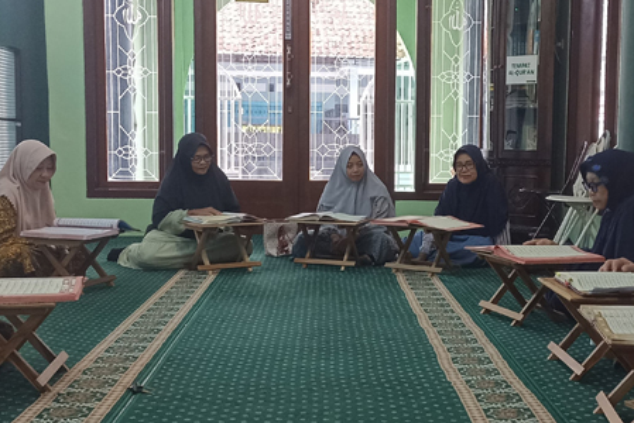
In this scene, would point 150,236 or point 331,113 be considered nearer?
point 150,236

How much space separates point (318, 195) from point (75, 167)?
7.09ft

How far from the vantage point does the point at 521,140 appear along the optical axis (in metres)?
6.36

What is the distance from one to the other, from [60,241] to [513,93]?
11.8ft

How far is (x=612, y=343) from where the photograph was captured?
2101mm

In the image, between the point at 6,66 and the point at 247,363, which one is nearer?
the point at 247,363

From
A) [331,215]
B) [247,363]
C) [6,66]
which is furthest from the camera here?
[6,66]

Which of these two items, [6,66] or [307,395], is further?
[6,66]

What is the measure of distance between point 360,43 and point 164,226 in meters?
2.71

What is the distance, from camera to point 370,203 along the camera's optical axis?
601cm

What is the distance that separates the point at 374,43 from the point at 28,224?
3783 mm

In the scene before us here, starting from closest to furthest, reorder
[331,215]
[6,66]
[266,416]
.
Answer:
1. [266,416]
2. [331,215]
3. [6,66]

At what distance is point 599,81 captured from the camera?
6.26 metres

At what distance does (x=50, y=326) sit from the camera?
3798mm

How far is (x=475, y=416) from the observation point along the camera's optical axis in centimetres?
261

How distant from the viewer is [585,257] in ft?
11.3

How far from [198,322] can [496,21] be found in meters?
3.71

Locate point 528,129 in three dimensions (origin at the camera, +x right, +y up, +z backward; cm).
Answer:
(158, 62, -635)

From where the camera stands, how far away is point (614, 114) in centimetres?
592

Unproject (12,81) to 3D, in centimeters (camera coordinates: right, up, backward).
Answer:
(-252, 108, -685)

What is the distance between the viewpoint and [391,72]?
7327 mm

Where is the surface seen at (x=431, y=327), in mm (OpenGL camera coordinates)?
(519, -531, -3825)

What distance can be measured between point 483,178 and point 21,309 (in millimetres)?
3705
